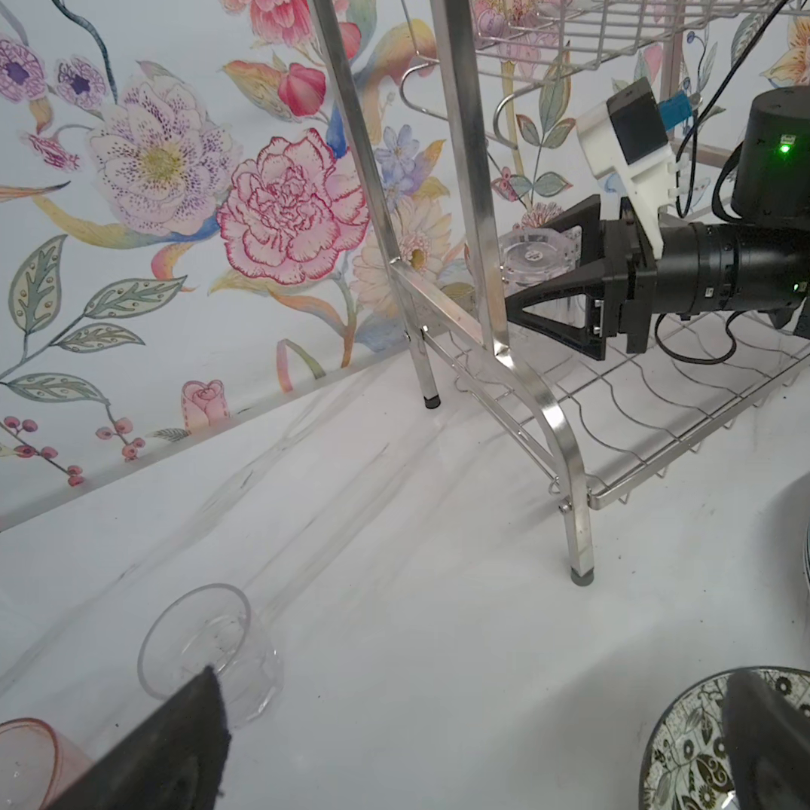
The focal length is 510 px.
1. Which border of the frame, left or right, lies furthest from the pink-tinted cup near x=17, y=766?
right
2. To approach the pink-tinted cup near x=17, y=766, should a gripper at the image's centre head right or left in the picture?
left
